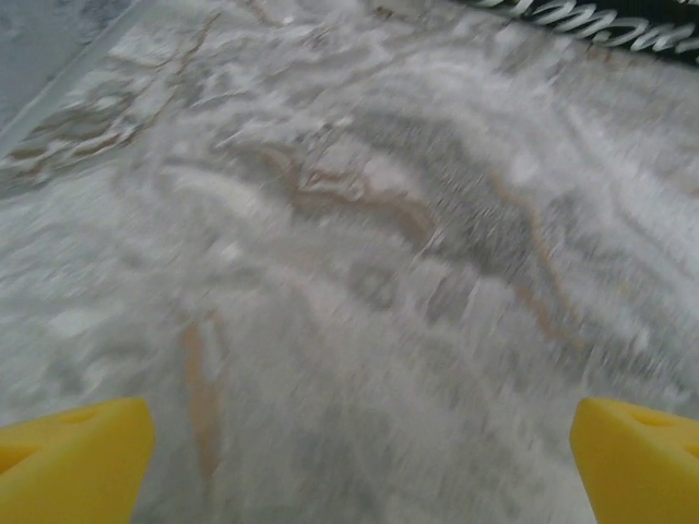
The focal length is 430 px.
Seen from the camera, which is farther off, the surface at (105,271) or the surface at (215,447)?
surface at (105,271)
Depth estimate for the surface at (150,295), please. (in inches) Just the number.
5.5
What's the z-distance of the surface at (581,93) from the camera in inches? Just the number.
7.1
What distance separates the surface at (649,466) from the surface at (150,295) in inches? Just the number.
5.4
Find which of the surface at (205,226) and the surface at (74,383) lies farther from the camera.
surface at (205,226)
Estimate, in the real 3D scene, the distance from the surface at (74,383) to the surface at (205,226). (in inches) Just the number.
2.5
